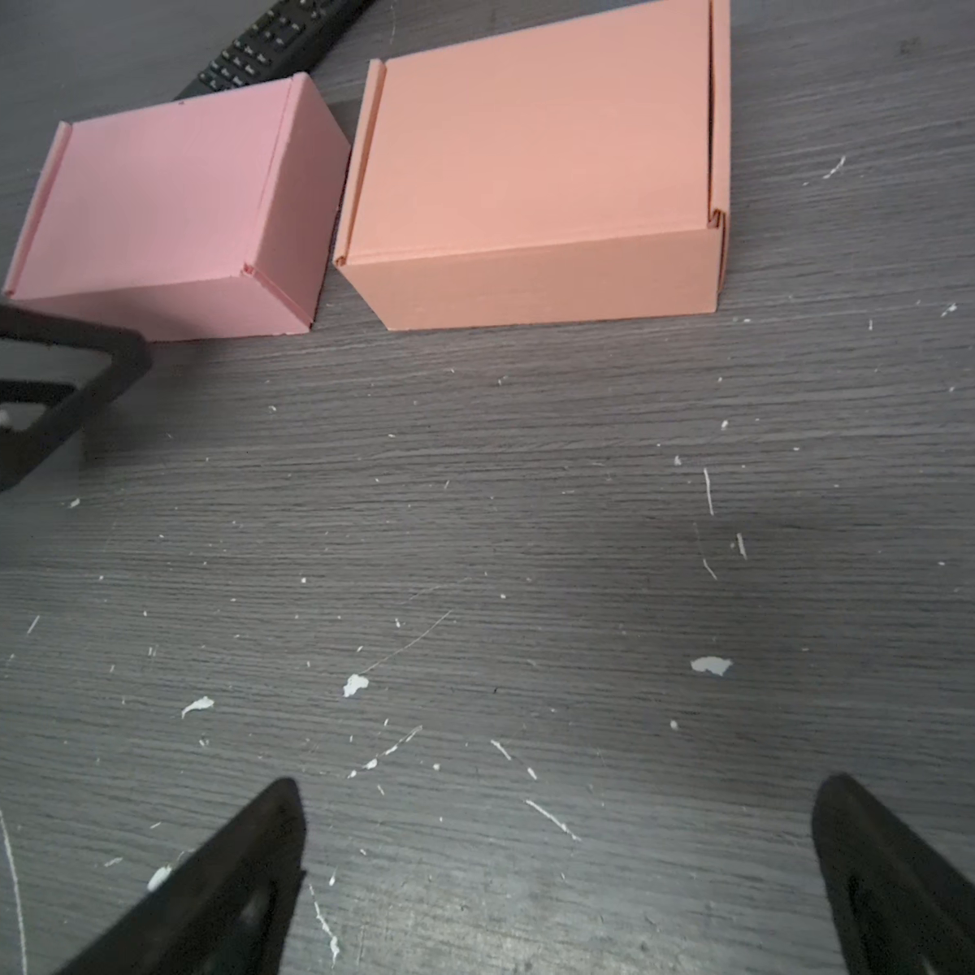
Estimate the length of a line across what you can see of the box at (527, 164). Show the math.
Physical span: about 15.3 cm
Edges: (349, 174), (729, 154)
Apparent span = sqrt((729 - 349)^2 + (174 - 154)^2) = 381 px
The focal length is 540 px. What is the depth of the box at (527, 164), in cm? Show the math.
Depth = focal length * physical span / apparent span = 540 * 15.3 / 381 = 21.7 cm
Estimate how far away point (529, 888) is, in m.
0.18
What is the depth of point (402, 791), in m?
0.20
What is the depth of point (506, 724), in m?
0.20
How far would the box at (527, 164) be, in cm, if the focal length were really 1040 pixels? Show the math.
Depth = focal length * physical span / apparent span = 1040 * 15.3 / 381 = 41.8 cm
